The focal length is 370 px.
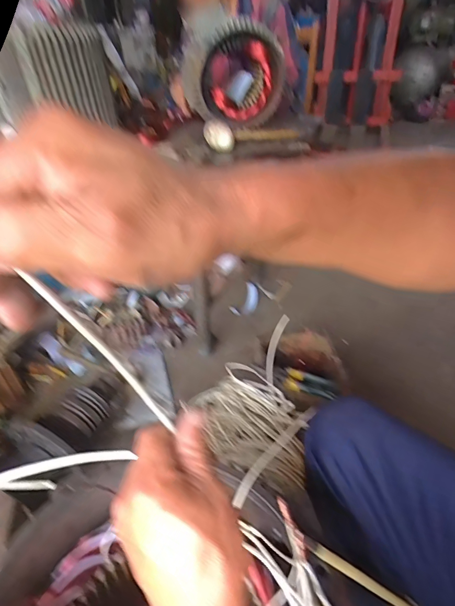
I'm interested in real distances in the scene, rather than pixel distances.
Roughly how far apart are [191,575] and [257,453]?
2.057 feet

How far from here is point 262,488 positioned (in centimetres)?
45.6

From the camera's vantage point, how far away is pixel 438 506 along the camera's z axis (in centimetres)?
42.0

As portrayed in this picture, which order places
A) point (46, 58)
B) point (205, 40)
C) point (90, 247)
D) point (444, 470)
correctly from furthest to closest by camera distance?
point (205, 40)
point (46, 58)
point (444, 470)
point (90, 247)

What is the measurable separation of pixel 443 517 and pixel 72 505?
0.436 meters

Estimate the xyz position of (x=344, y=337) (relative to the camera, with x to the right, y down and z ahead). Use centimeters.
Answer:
(38.7, 11.3, 122.4)

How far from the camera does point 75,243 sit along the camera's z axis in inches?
5.07

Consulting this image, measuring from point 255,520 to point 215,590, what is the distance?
30.9 cm

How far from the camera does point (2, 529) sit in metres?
0.474

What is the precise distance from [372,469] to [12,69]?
3.339 ft

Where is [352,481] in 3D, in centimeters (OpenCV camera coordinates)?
(15.6, 22.3, 46.2)

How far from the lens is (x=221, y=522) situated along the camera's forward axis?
222mm

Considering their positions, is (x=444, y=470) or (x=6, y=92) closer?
(x=444, y=470)

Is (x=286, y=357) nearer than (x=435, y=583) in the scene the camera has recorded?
No

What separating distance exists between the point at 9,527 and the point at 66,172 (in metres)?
0.526

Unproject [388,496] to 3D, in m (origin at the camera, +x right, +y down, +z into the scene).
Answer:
(0.189, 0.228, 0.436)

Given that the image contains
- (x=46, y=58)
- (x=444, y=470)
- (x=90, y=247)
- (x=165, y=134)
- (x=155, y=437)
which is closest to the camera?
(x=90, y=247)

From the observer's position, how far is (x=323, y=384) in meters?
0.816

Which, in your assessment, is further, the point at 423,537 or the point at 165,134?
the point at 165,134

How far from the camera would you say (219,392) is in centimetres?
89.8

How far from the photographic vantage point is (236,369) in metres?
0.897

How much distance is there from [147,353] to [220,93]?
0.806 metres

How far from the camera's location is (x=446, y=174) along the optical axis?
0.826 feet
